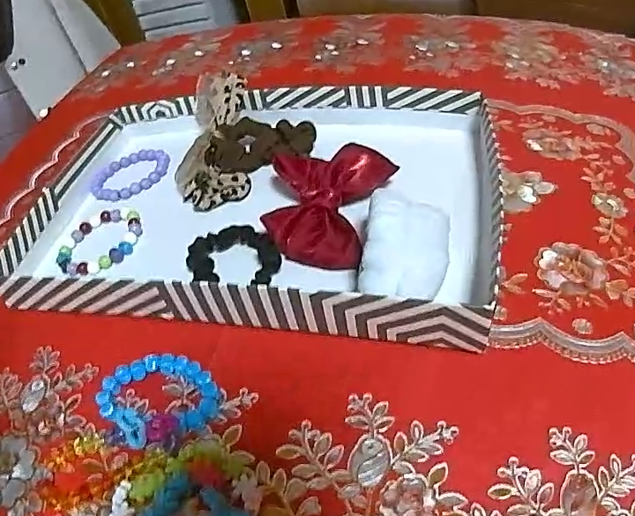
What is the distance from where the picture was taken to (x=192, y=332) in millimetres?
313

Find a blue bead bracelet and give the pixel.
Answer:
(161, 391)

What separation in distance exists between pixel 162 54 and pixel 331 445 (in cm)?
62.2

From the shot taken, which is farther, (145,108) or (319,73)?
(319,73)

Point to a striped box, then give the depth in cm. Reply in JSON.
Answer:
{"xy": [250, 304], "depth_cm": 28.9}

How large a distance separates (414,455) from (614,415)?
0.362ft

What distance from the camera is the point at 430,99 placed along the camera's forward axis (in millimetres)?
419

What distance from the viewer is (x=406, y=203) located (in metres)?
0.30

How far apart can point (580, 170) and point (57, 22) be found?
35.98 inches

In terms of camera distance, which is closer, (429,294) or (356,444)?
(356,444)

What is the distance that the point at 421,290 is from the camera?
272 mm

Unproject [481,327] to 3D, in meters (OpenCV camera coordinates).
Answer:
(0.082, 0.031, 0.261)

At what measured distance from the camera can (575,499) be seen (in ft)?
0.70

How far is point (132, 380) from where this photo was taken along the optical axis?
0.29 metres

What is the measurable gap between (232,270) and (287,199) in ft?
0.25

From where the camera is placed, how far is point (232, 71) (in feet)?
1.97

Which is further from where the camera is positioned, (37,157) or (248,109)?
(37,157)

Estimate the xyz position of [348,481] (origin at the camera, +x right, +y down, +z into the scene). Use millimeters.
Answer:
(17, 101, 235)

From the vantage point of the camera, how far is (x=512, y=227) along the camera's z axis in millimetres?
348

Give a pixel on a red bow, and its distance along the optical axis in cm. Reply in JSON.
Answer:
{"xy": [324, 205], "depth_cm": 35.1}
